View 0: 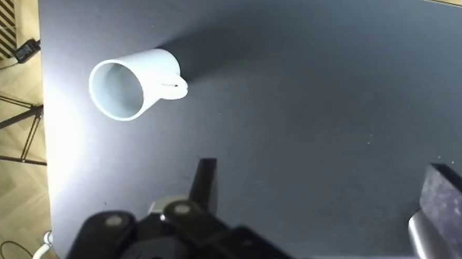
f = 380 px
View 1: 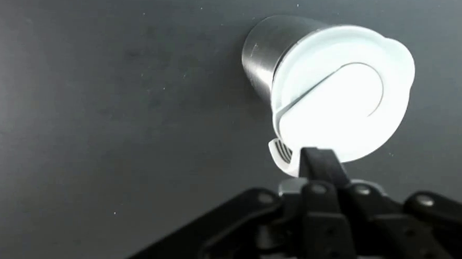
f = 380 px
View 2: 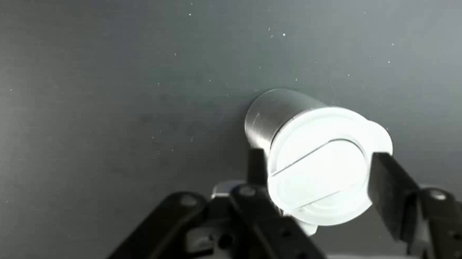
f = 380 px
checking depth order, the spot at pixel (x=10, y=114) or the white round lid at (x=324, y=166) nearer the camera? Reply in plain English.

The white round lid at (x=324, y=166), by the look of it.

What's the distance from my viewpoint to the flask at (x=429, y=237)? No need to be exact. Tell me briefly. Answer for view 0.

Approximately 530 millimeters.

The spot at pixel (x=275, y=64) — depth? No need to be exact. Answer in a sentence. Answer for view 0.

Its depth is about 567 millimeters.

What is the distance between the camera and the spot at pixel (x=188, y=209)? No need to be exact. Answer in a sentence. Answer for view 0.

The camera is 116 millimeters from the spot at pixel (x=188, y=209).

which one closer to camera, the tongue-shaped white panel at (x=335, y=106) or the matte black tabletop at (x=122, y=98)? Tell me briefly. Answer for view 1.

Should be the tongue-shaped white panel.

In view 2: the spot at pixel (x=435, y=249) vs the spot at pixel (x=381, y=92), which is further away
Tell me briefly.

Probably the spot at pixel (x=381, y=92).

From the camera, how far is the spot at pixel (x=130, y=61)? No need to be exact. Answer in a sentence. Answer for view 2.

It's about 487 millimeters away.

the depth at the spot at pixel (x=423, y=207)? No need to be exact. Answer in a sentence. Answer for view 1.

It's roughly 114 millimeters from the lens.

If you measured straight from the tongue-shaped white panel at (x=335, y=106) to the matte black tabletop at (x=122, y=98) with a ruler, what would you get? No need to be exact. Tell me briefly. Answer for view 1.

309 millimeters

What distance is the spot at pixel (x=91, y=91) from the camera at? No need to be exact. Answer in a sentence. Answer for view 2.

It's about 492 millimeters away.

